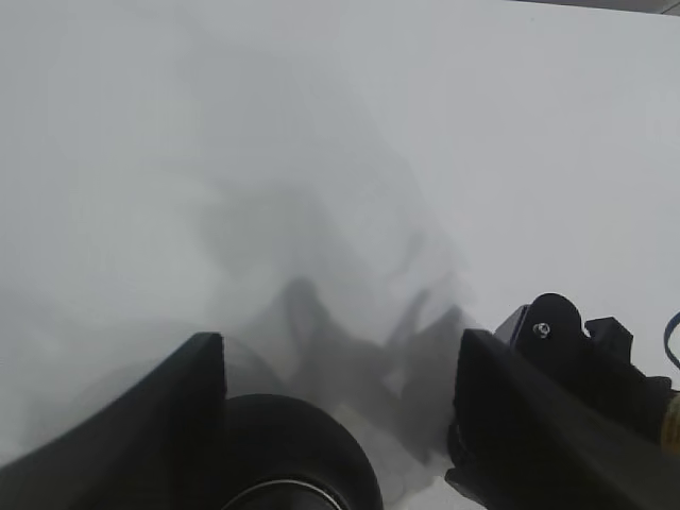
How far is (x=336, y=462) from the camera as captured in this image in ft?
0.849

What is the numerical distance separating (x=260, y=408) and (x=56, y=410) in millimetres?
121

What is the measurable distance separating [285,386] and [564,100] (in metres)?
0.348

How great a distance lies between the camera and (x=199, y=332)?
1.086 feet

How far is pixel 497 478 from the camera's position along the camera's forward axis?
0.097 metres

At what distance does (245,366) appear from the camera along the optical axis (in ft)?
1.104

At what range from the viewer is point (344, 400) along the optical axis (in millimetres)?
354

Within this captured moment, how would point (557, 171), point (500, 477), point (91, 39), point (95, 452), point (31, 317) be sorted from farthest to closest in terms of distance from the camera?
point (557, 171) → point (91, 39) → point (31, 317) → point (500, 477) → point (95, 452)

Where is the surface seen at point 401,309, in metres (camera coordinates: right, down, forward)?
(0.046, 0.057, 0.381)

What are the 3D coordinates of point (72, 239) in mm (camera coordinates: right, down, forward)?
(-159, 5, 317)

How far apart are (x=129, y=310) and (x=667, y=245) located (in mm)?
458

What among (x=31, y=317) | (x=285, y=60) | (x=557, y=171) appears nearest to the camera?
(x=31, y=317)

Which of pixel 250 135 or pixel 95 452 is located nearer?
pixel 95 452

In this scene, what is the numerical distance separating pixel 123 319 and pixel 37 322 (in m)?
0.045

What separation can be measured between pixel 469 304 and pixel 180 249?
0.707 ft

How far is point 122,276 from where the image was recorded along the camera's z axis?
32.2 centimetres

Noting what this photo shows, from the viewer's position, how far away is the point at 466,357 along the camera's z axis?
0.370 feet

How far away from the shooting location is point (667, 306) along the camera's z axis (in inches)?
18.42

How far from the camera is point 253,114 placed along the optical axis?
1.215ft

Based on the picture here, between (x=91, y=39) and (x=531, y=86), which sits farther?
(x=531, y=86)

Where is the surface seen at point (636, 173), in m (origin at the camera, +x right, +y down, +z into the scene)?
(0.274, -0.053, 0.486)

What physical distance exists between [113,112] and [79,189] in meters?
0.055

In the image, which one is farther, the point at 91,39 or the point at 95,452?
the point at 91,39
